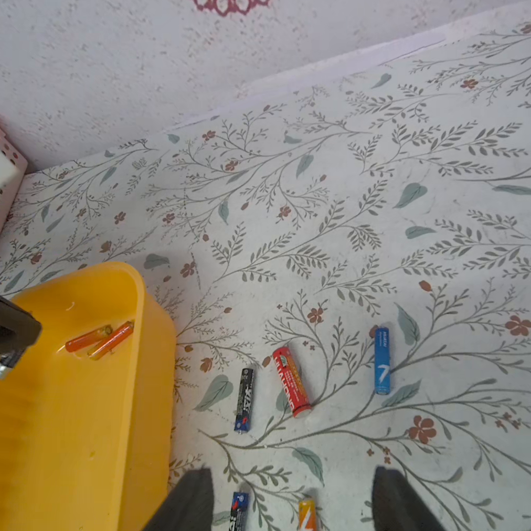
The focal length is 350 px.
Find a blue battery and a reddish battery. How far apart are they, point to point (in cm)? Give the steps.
Blue battery: at (381, 331), depth ~ 24.7 cm
Reddish battery: at (297, 396), depth ~ 24.0 cm
Difference across the image ~ 7.2 cm
Depth difference = 24.7 - 24.0 = 0.7 cm
Straight-line distance = sqrt(difference across the image**2 + depth difference**2) = sqrt(7.2**2 + 0.7**2) = 7.2 cm
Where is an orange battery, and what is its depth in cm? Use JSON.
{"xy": [307, 506], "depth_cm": 21.1}
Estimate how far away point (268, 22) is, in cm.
41.9
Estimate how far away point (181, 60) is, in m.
0.452
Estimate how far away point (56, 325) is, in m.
0.320
